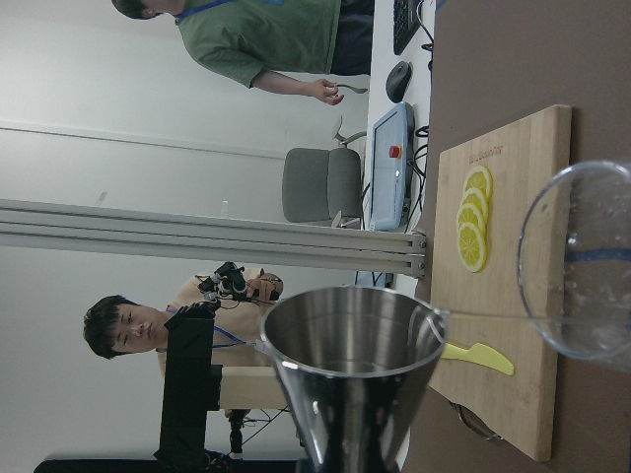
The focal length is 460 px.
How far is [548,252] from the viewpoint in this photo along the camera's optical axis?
167 mm

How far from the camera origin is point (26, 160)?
7.813 ft

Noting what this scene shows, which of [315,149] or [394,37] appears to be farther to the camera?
[315,149]

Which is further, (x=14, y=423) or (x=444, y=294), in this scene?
(x=14, y=423)

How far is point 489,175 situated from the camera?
520mm

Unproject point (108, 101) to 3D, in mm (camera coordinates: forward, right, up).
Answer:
(2481, -1121, 749)

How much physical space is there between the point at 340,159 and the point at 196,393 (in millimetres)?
1592

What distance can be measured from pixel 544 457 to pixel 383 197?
806mm

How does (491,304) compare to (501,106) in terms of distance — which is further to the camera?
(501,106)

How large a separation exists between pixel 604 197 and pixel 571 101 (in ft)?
1.073

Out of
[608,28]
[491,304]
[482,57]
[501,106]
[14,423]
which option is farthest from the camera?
[14,423]

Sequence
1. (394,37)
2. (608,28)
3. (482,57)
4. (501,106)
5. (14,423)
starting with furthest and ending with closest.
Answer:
(14,423)
(394,37)
(482,57)
(501,106)
(608,28)

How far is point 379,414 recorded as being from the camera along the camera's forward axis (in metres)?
0.185

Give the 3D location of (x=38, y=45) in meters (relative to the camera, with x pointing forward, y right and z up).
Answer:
(2.430, -1.477, 1.031)

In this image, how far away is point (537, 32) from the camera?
0.482m

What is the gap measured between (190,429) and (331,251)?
83.1 cm

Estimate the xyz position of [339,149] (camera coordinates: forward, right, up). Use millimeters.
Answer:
(2532, 130, 496)

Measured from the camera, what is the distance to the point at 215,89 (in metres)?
2.600

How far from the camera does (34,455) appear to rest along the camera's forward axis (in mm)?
2294

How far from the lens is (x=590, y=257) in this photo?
6.51 inches

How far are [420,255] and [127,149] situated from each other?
220.0cm

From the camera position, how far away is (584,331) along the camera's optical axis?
15.3cm

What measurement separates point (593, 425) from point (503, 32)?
0.435 metres
